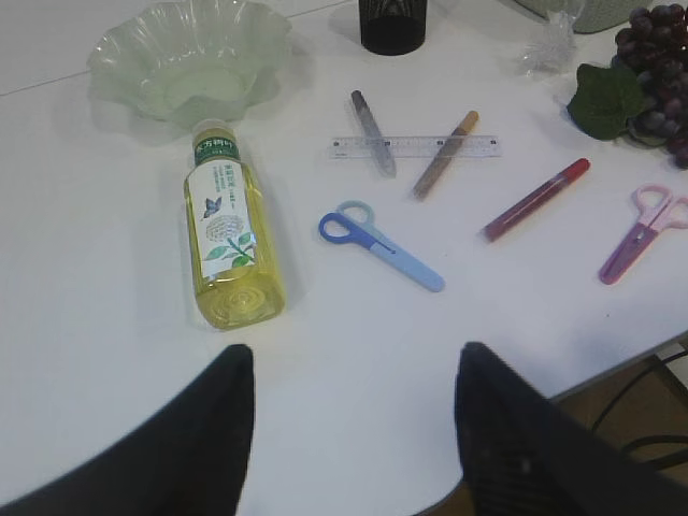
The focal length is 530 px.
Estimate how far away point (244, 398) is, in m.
0.109
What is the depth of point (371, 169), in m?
0.510
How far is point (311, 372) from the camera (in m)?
0.382
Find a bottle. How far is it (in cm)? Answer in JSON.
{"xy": [228, 235], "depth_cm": 38.7}
